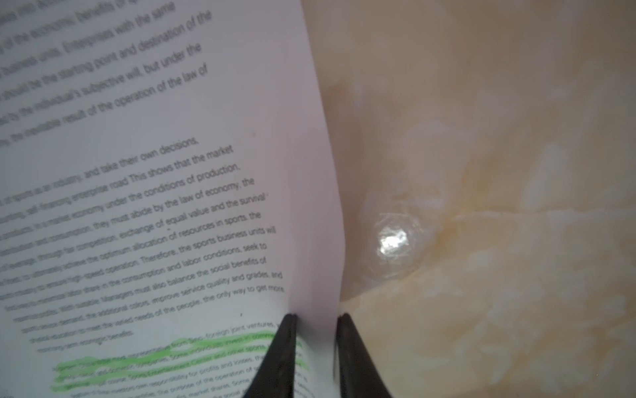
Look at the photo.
**Find the distance between the point @ (173, 206) and the spot at pixel (110, 177). Use a full sentence.**
Measured point to point, the point @ (173, 206) and the spot at pixel (110, 177) are 2.3 centimeters apart.

**how far away is the spot at pixel (420, 150) from the camera in this shot
Use a full sentence.**
Along the camera's viewing axis, the spot at pixel (420, 150) is 8.4 centimeters out.

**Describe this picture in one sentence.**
A close, slightly blurry view shows a printed page with some green highlighting lying on a shiny beige surface, with two dark gripper tips at the bottom edge.

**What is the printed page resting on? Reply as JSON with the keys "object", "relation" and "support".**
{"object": "printed page", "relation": "on", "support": "shiny beige surface"}

**How far away does the point @ (173, 206) sit from the point where this was shot? Use a full sentence.**
The camera is separated from the point @ (173, 206) by 8.6 centimeters.

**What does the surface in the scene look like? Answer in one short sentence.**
It is a glossy beige surface with a marbled look.

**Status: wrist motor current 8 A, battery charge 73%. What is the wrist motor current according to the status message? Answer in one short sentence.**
The wrist motor current is 8 A.

